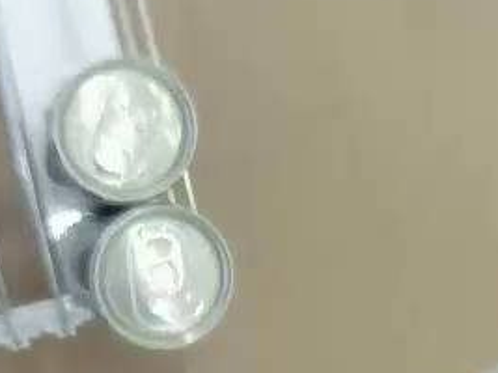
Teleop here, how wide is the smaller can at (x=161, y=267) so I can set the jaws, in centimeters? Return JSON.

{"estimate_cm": 5.4}

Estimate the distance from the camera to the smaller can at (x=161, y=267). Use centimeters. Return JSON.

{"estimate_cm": 25.7}

